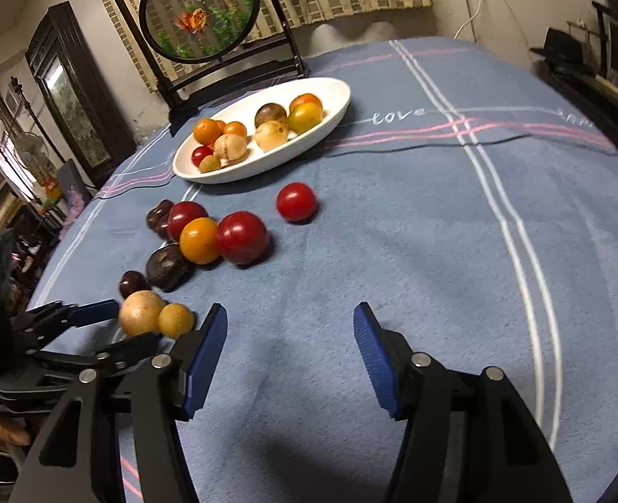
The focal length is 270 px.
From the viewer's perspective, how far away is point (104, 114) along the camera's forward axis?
1.093 metres

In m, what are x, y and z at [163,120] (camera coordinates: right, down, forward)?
(-0.879, -0.798, 1.299)

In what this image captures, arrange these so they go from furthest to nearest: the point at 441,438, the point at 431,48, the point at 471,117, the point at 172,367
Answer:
the point at 431,48 → the point at 471,117 → the point at 172,367 → the point at 441,438

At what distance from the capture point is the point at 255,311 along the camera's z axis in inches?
6.58

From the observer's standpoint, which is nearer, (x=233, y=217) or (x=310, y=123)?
(x=233, y=217)

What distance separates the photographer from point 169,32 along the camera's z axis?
39.5 centimetres

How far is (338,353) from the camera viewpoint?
134 millimetres

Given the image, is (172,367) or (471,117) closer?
(172,367)

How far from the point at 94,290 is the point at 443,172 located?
0.393 m

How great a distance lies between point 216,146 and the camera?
0.285m

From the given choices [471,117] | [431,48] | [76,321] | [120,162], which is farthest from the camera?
[120,162]

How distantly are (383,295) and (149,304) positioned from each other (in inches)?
6.44

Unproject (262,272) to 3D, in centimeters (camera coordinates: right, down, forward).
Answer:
(-3.2, 1.5, 18.6)

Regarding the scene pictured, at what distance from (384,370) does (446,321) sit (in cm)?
6.6

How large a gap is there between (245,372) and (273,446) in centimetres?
4.8

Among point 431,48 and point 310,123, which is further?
point 431,48

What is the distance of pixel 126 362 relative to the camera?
13.1cm

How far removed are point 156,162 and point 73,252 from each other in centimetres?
24.4

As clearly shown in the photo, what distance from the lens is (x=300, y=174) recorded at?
24.7 cm

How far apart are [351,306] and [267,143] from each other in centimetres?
19.7

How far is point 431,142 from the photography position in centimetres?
21.4

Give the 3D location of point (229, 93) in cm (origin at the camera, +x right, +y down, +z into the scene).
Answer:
(-18.5, -37.4, 53.1)

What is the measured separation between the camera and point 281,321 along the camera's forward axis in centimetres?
15.6
